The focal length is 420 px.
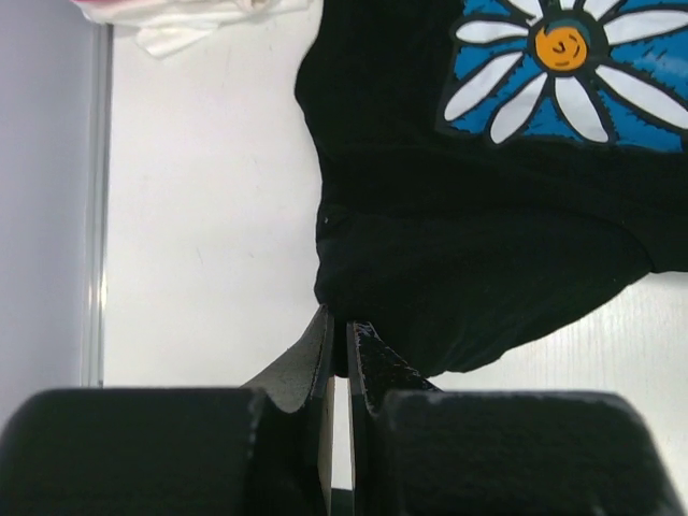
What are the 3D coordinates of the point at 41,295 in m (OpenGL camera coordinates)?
(-0.337, -0.033, -0.459)

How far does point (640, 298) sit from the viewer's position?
34.1 centimetres

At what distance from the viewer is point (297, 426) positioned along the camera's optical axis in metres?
0.046

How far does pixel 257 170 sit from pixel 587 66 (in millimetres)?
310

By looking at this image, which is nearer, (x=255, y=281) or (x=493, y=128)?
(x=493, y=128)

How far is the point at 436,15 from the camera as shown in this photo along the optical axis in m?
0.383

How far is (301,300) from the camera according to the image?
0.408 meters

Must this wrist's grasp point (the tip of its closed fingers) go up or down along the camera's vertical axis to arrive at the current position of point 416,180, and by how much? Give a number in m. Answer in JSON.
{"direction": "up", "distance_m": 0.088}

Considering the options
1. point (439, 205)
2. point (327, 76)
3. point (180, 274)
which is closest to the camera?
point (439, 205)

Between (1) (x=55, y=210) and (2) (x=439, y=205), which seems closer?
(2) (x=439, y=205)

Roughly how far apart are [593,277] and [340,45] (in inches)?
11.80

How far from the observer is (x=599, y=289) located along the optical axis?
1.041ft

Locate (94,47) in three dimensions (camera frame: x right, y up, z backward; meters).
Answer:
(-0.290, 0.249, -0.478)

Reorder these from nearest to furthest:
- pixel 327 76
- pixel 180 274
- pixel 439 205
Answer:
pixel 439 205
pixel 327 76
pixel 180 274

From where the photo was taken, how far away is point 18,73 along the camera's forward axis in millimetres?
434

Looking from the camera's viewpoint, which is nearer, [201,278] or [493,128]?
[493,128]

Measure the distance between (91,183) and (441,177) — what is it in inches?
15.33

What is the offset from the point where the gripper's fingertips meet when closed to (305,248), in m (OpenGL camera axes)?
(-0.038, 0.032, -0.258)

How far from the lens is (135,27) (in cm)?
45.6

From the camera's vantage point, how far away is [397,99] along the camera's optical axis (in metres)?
0.380

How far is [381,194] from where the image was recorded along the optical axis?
0.356 meters

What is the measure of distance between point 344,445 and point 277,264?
18.3 centimetres

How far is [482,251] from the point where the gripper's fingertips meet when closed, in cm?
18.3

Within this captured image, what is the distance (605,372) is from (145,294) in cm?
44.5

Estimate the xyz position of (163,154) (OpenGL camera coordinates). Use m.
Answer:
(-0.195, 0.118, -0.447)

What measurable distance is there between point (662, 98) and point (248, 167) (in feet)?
1.204

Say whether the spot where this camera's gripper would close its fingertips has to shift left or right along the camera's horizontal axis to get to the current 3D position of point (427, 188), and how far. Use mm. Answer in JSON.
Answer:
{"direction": "right", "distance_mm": 68}
